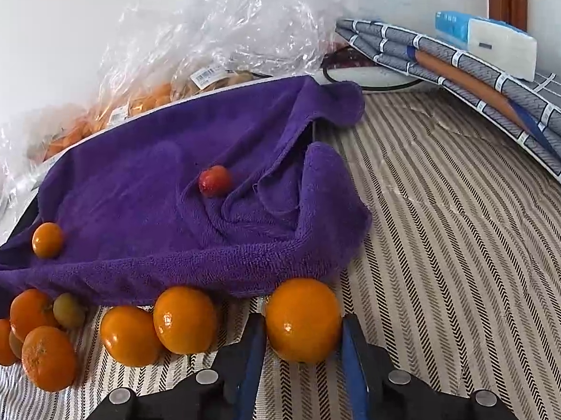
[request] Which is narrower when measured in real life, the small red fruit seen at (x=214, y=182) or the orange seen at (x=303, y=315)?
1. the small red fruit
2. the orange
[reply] 1
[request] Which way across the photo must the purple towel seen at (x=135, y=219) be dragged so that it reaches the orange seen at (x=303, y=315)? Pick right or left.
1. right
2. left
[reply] 1
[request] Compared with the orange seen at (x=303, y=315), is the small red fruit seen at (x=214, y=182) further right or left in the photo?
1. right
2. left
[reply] 2
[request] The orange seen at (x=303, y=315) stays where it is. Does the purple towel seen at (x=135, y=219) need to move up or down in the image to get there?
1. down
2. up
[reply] 1
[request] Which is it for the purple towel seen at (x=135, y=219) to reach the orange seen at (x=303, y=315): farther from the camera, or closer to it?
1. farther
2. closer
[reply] 2
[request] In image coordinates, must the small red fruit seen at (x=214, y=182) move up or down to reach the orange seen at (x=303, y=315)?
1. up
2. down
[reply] 2
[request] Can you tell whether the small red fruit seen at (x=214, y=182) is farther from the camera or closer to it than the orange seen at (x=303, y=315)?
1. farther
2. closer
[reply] 1
